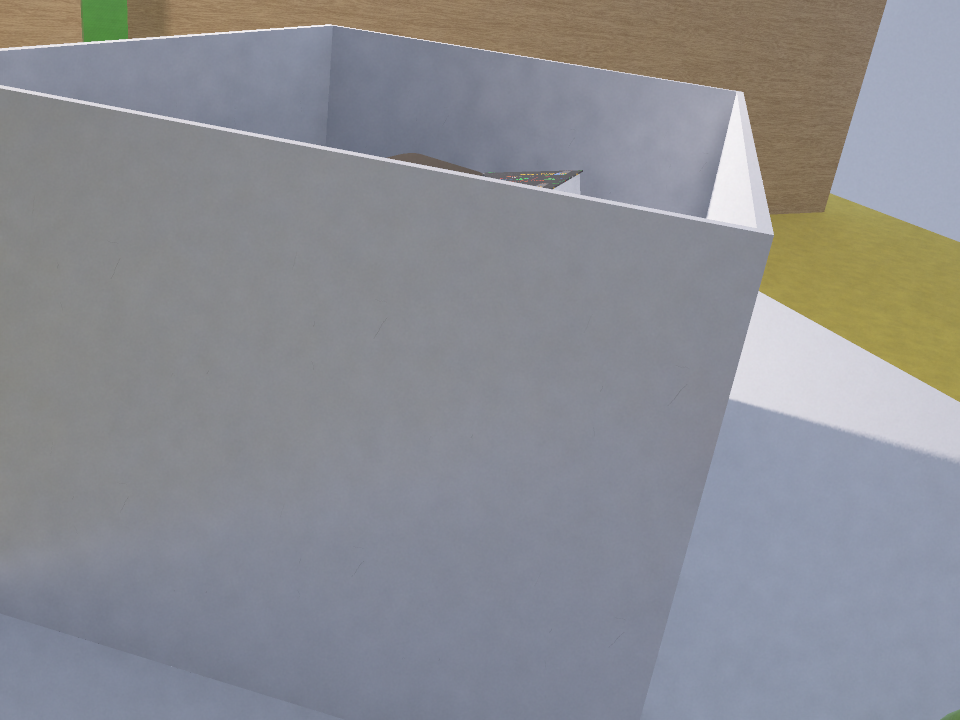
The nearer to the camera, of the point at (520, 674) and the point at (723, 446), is the point at (520, 674).
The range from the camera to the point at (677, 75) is 425 centimetres.
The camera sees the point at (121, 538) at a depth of 34 centimetres.
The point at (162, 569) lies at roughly 34 centimetres from the camera.
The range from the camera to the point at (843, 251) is 449 centimetres.
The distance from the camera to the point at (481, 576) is 31 centimetres.
